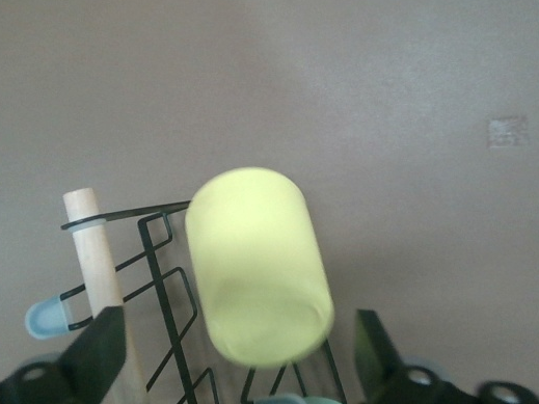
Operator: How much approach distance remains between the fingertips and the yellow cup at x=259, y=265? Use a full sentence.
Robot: Projected onto the approach axis, the distance from the fingertips to the yellow cup at x=259, y=265 comes to 1.2 inches.
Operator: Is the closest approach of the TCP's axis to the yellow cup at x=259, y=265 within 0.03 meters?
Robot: Yes
